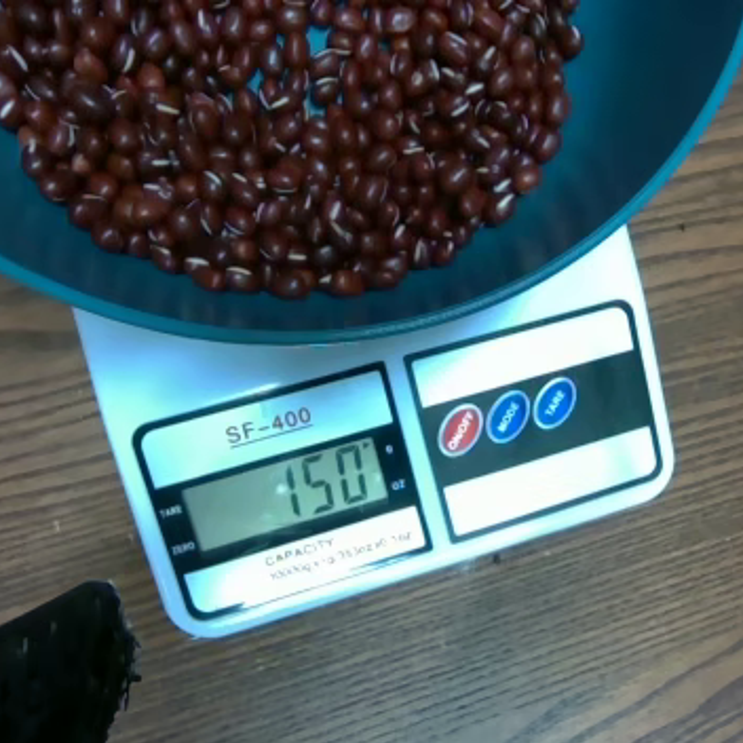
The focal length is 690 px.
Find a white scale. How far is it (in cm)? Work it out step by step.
Position in the image: (338, 467)
Edge pixels: (122, 478), (657, 375)
Span in the image = √((657 − 122)² + (478 − 375)²) = 545 px
True span ≈ 15.0 cm
Depth = focal length × true span / span in the image = 690 × 15.0 / 545 = 19.0 cm
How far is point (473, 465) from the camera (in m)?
0.196
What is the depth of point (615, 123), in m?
0.146
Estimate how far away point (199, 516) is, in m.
0.181
